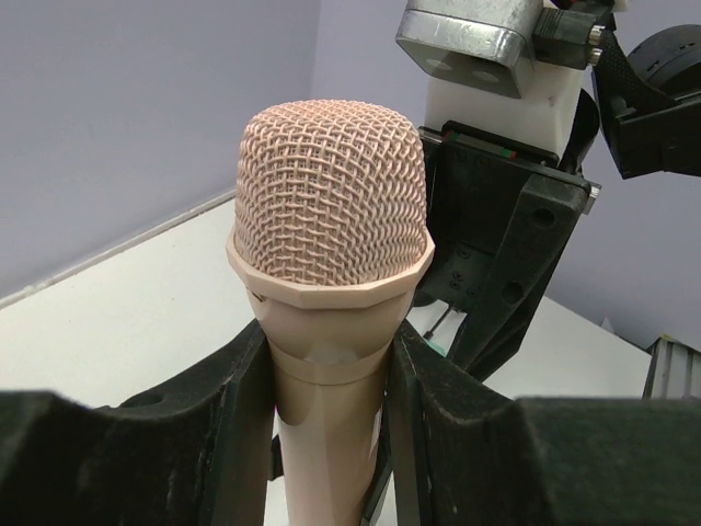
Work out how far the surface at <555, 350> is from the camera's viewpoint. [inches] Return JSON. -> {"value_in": 25}
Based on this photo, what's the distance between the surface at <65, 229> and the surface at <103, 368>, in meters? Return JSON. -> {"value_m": 0.21}
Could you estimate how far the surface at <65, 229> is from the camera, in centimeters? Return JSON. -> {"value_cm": 58}
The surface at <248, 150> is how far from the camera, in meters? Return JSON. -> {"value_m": 0.08}
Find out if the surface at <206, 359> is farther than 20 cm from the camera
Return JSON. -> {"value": false}
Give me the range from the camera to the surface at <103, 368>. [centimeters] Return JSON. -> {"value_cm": 49}
